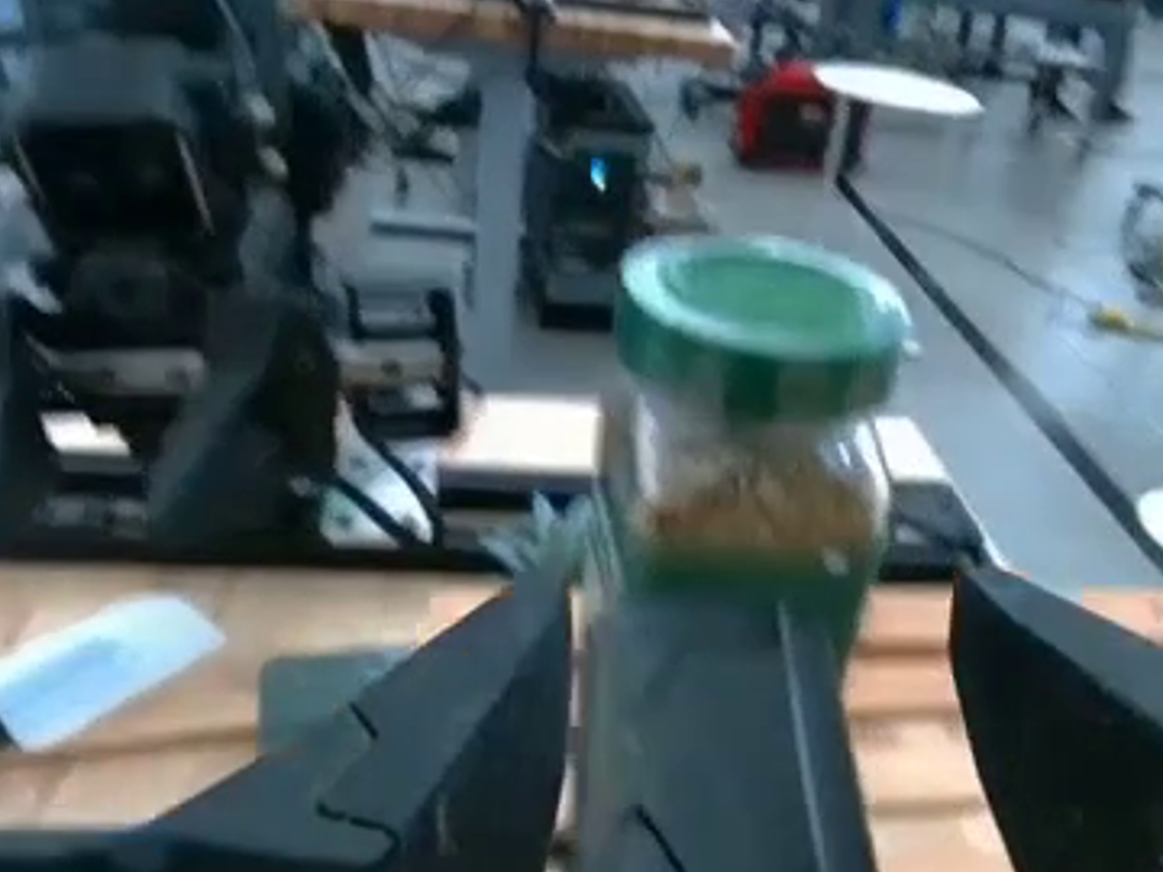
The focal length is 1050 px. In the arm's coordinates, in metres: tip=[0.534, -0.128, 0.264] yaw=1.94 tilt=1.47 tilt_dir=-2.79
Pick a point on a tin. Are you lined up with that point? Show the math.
Tin: at (718, 812)
Where the gripper would land if it went straight down: (745, 724)
Error right in the image ≈ -0.003 m
Error up in the image ≈ -0.014 m
Image right, in the arm's axes = (cos(yaw), sin(yaw)) = (cos(1.94), sin(1.94)) = (-0.361, 0.933)
Image up, in the arm's axes = (-sin(yaw), cos(yaw)) = (-0.933, -0.361)
Move = error right × image right + error up × image up = -0.003 × (-0.361, 0.933) + (-0.014) × (-0.933, -0.361) = (0.014, 0.002) m
Target = tip + move = (0.534, -0.128) + (0.014, 0.002) = (0.548, -0.126) m
Length of the move = √(0.014² + 0.002²) = 0.014 m
Lined up (within 0.02 m)? 0.014 < 0.02, so yes
